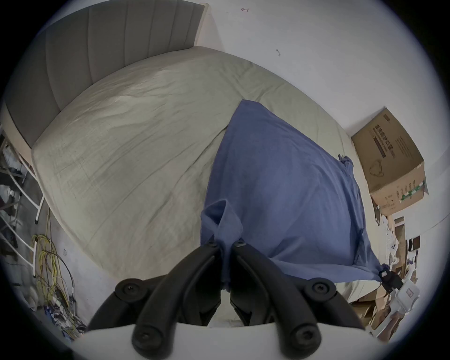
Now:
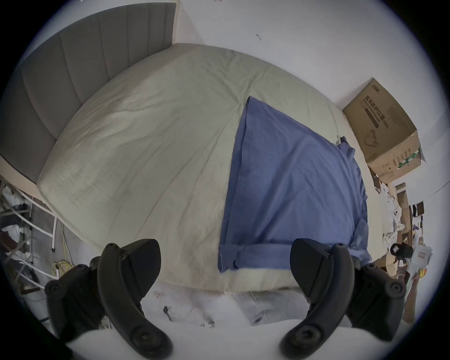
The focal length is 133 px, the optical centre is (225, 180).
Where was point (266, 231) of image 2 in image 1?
hidden
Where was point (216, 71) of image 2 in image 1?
[229, 76]
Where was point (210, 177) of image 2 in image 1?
[197, 177]
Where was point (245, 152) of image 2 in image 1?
[243, 157]
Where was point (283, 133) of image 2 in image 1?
[288, 146]
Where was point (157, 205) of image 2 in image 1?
[131, 196]
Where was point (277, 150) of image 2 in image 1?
[279, 162]
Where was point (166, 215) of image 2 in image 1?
[137, 209]
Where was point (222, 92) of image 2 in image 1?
[230, 95]
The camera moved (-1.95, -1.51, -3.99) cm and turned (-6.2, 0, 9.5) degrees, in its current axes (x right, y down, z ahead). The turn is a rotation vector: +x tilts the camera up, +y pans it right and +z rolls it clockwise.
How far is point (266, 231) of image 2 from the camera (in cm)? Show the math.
Same point in image 1: hidden, so can't triangulate
Estimated depth ≈ 23.9 cm
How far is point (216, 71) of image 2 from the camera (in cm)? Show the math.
Same point in image 1: (229, 76)
Lens distortion: too large to triangulate
Estimated depth ≈ 42.7 cm
